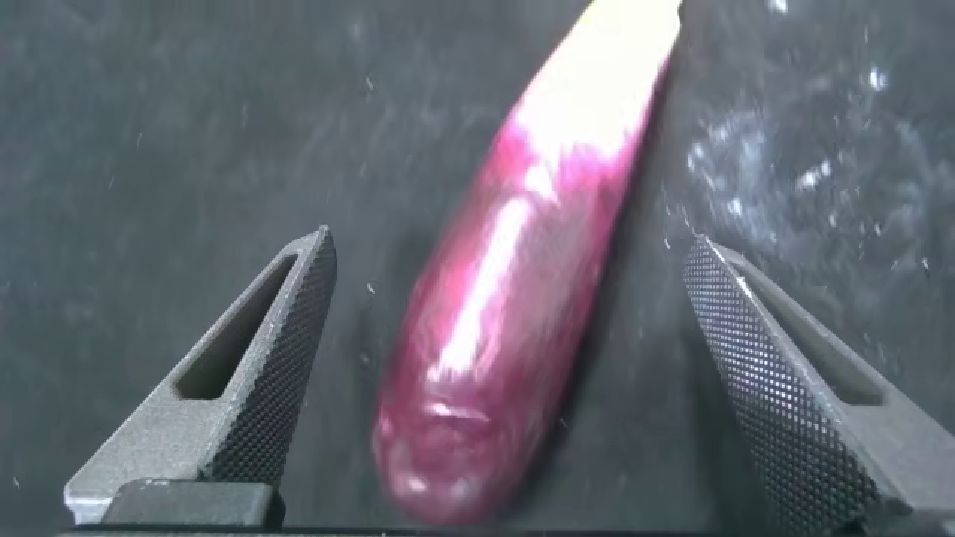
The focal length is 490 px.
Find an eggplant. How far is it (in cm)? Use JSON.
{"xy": [502, 328], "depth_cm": 10.8}
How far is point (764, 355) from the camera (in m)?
0.09
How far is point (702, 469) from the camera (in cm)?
13.4
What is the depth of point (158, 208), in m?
0.16
